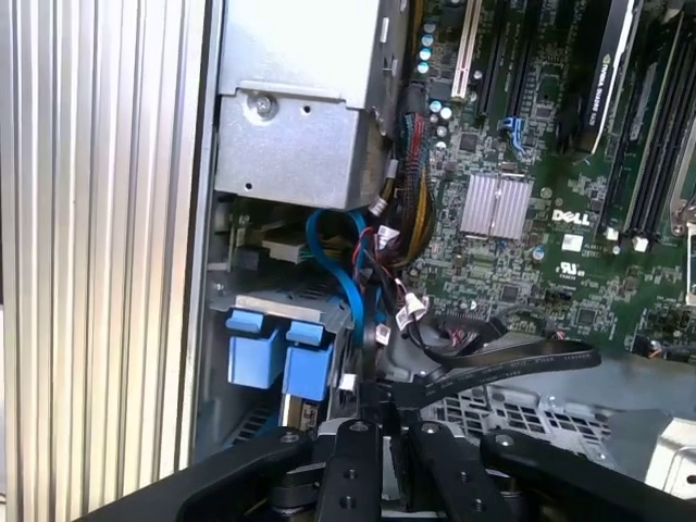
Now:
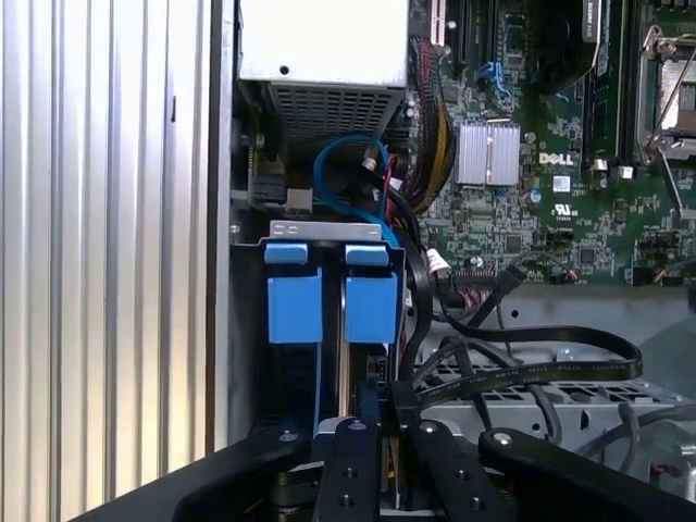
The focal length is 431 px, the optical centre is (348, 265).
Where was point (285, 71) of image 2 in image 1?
[249, 186]
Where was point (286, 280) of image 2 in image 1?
[244, 340]
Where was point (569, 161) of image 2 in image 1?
[585, 221]
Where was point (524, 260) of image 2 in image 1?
[518, 310]
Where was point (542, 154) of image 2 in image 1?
[556, 211]
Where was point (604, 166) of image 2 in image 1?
[614, 236]
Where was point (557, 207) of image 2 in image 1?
[563, 265]
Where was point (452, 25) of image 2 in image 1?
[478, 76]
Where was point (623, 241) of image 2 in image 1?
[630, 309]
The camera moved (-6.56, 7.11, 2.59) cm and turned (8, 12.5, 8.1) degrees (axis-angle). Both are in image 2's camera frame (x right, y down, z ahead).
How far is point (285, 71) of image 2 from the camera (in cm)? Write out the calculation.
In image 1: (249, 186)
Lens distortion: small
Corrected for the turn = (249, 186) rotated by (-8, -12.5, -8.1) degrees = (139, 266)
Parallax in y = 266 − 71 = 195 px
Pixels from centre = 266 − 265 = 1 px
Depth = (focal length × move down − pixels from centre × move ahead) / parallax = (431 × 7.11 − 1 × 2.59) / 195 = (3064.41 − 2.59) / 195 = 3061.82 / 195 = 15.7 cm
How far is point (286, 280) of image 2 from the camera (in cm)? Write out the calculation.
In image 1: (244, 340)
Lens distortion: small
Corrected for the turn = (244, 340) rotated by (-8, -12.5, -8.1) degrees = (149, 436)
Parallax in y = 436 − 280 = 156 px
Pixels from centre = 436 − 265 = 171 px
Depth = (focal length × move down − pixels from centre × move ahead) / parallax = (431 × 7.11 − 171 × 2.59) / 156 = (3064.41 − 442.89) / 156 = 2621.52 / 156 = 16.8 cm
